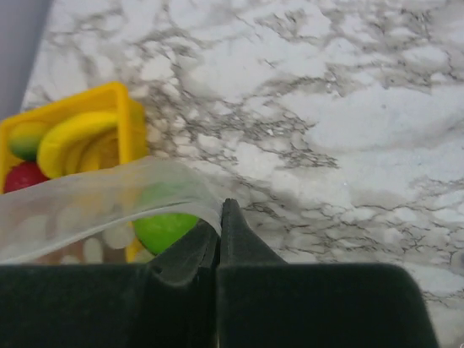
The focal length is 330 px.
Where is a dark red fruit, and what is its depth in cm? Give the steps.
Position in the image: (27, 175)
Edges: (5, 181), (40, 169)
Size in the image = √((40 - 5)² + (181 - 169)²) = 37 px
True size ≈ 5.1 cm
Distance from the camera = focal length · true size / size in the image = 330 · 5.1 / 37 = 45.5 cm
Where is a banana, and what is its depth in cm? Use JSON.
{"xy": [85, 126], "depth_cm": 43.6}
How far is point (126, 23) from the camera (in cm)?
51.7
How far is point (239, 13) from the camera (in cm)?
44.3
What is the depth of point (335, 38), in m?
0.389
